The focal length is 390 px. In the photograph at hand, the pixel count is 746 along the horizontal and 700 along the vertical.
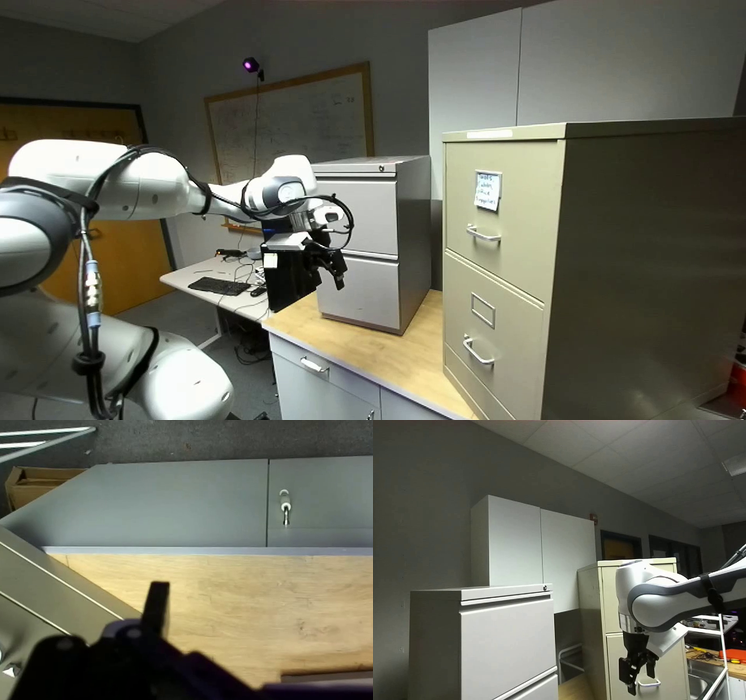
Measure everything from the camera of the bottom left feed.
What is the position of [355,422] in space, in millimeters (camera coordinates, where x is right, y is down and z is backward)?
(692, -565, -1611)

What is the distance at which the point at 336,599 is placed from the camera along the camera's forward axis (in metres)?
0.863

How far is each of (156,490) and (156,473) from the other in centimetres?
22.0

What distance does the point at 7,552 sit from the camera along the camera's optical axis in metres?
0.807

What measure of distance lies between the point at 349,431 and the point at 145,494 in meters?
0.937

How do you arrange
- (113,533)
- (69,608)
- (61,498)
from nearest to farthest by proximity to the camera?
(69,608)
(113,533)
(61,498)

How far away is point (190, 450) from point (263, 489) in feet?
2.099

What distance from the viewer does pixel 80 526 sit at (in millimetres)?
1066

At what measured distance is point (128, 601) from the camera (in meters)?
0.966

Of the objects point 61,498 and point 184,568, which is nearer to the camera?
point 184,568

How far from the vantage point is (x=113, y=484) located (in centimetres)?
141.0

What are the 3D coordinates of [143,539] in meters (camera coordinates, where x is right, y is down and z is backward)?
(-0.106, -0.050, -0.966)

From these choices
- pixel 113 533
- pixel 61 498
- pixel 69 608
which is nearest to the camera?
pixel 69 608

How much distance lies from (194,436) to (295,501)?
78.1cm

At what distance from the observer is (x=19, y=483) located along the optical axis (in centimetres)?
191.1

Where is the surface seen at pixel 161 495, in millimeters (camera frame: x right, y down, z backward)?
(-83, -207, -1267)

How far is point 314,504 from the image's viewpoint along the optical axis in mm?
1105

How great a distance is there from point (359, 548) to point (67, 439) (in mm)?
1371

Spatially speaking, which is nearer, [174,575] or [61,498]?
[174,575]

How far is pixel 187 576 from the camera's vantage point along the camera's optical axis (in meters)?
0.906

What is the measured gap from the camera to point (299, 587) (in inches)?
34.15

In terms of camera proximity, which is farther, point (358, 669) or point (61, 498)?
point (61, 498)

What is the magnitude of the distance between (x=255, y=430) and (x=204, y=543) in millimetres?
965
